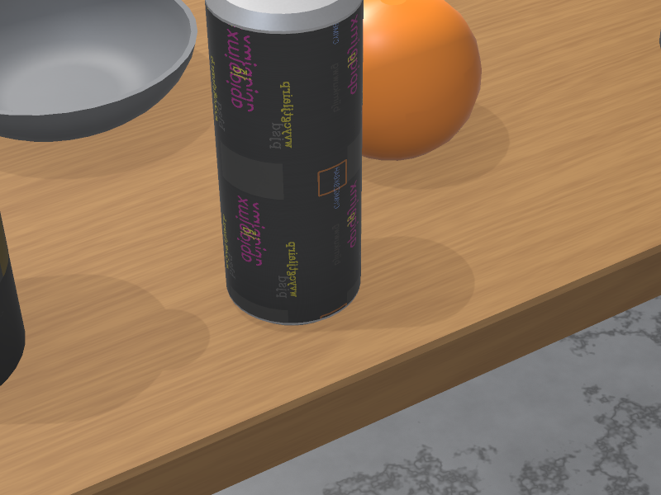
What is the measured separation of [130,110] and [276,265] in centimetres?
13.5

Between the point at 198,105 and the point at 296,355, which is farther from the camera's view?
the point at 198,105

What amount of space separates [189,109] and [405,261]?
15.1 centimetres

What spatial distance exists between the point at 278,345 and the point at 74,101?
195 millimetres

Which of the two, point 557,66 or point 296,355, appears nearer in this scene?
point 296,355

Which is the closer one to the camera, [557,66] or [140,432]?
[140,432]

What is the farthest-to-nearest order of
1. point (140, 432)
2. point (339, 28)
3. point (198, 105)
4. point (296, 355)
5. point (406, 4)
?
point (198, 105) > point (406, 4) > point (296, 355) > point (140, 432) > point (339, 28)

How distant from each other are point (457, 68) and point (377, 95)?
37 millimetres

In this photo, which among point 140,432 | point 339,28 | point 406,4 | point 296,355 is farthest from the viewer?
point 406,4

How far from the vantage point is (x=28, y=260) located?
0.529 meters

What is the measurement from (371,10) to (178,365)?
17.3 centimetres

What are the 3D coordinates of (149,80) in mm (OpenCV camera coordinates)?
(-87, -80, 624)

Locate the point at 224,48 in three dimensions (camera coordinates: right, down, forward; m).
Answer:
(-0.035, -0.066, 0.426)

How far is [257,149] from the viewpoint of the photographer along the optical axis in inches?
17.46

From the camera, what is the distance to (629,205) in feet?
1.821

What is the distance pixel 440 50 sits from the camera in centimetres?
53.8

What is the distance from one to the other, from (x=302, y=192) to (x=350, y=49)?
5.4 centimetres

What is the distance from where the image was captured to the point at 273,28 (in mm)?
413

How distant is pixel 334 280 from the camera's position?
1.590 ft

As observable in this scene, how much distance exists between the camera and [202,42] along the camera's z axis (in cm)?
66.6

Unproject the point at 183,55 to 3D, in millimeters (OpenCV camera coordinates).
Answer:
(-67, -87, 588)

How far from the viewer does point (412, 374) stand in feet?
1.613

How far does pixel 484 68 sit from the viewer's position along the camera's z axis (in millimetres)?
644
